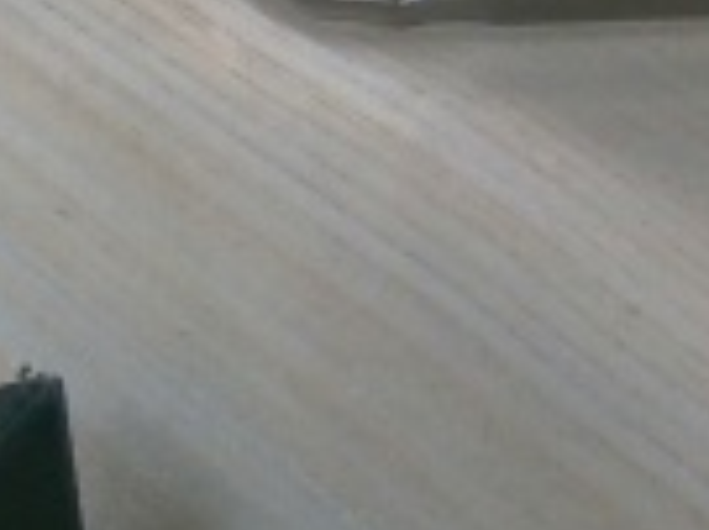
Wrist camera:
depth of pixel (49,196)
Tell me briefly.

12.5 cm or so.

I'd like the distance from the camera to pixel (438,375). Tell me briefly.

About 10.8 cm.

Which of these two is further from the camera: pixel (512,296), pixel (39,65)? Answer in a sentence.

Pixel (39,65), it's more distant.

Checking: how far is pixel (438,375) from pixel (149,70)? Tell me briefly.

~4.9 cm

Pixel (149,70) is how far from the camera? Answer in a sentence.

The depth is 13.2 cm.

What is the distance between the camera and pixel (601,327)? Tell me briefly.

10.8 cm or so.

